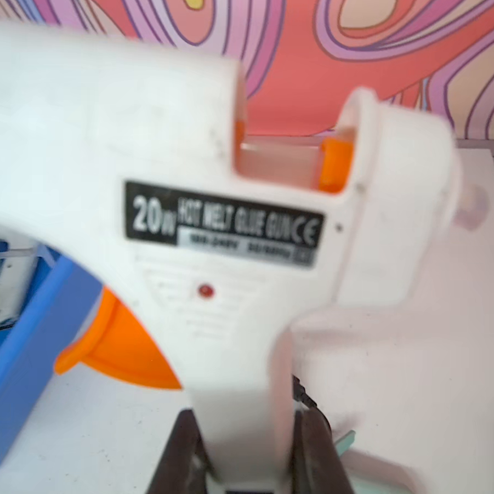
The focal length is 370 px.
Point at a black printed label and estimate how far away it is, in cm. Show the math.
Position in the image: (203, 221)
Endpoints: (124, 209), (319, 241)
Apparent span = √((319 − 124)² + (241 − 209)²) = 198 px
True span ≈ 2.7 cm
Distance = focal length × true span ÷ apparent span = 370 × 2.7 ÷ 198 = 5.0 cm
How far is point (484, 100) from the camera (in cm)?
50.5
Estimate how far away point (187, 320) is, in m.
0.058
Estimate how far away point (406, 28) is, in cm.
43.0
